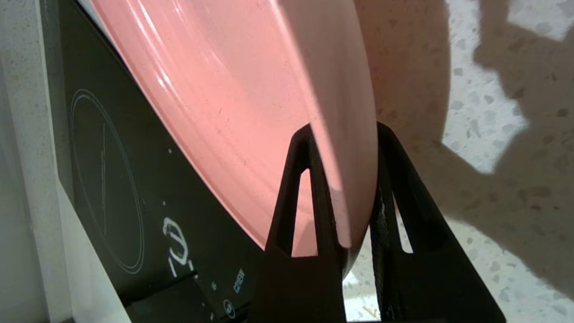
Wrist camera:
Q1. i need the depth for the spot at (492, 117)
A) 75 millimetres
B) 108 millimetres
A1. B

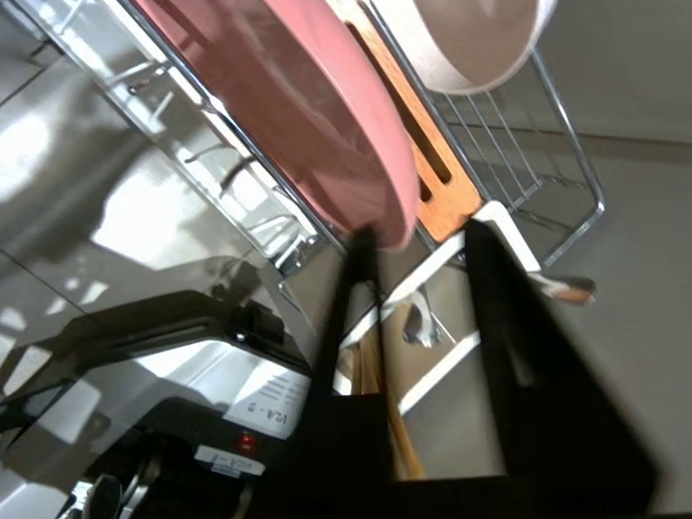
Q2. i need the depth for the spot at (604, 55)
A) 749 millimetres
B) 195 millimetres
C) 383 millimetres
D) 100 millimetres
A2. C

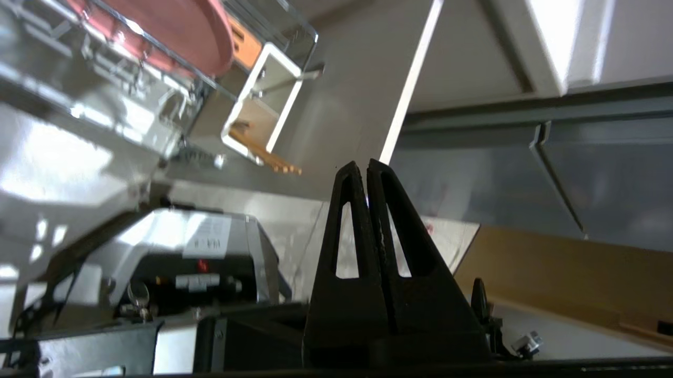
Q3. i need the depth for the spot at (615, 106)
A) 559 millimetres
B) 298 millimetres
C) 1047 millimetres
D) 1963 millimetres
A3. A

